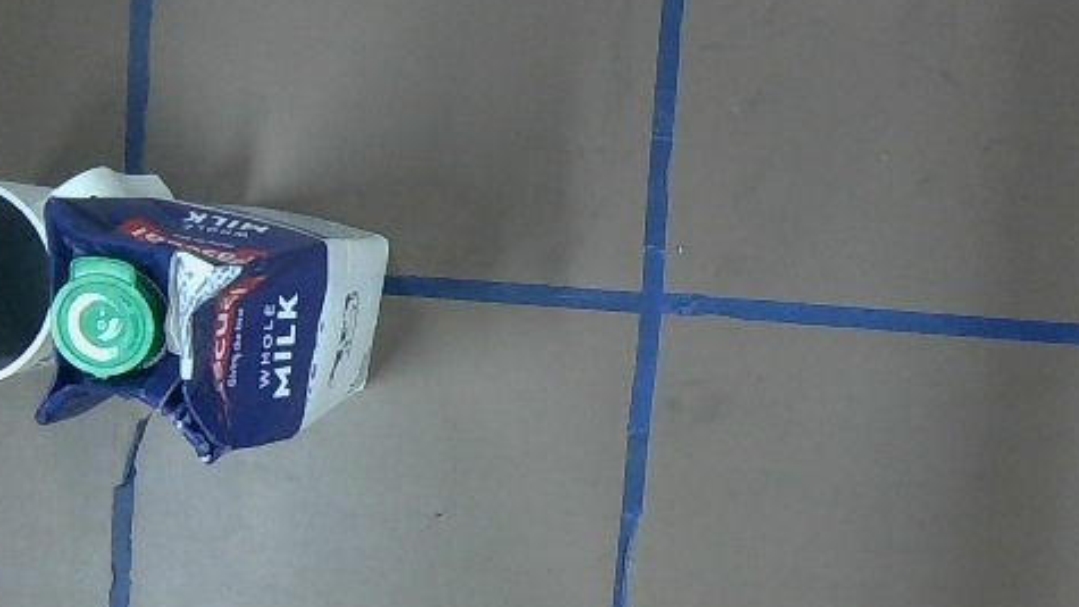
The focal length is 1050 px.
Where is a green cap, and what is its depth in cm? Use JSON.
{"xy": [107, 314], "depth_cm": 30.2}
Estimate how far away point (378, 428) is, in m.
0.504
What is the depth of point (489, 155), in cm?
49.1
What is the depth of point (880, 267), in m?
0.499
